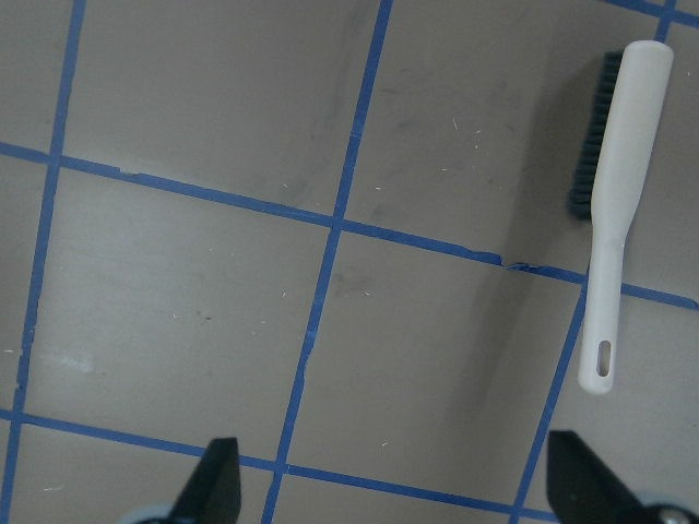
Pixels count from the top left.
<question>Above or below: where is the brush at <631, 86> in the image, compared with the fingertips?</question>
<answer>In the image, the brush at <631, 86> is above the fingertips.</answer>
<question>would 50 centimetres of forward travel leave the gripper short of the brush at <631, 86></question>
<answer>No.</answer>
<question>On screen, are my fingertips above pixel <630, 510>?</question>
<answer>Yes.</answer>
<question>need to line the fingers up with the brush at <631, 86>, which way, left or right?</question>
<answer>Easy: right.</answer>
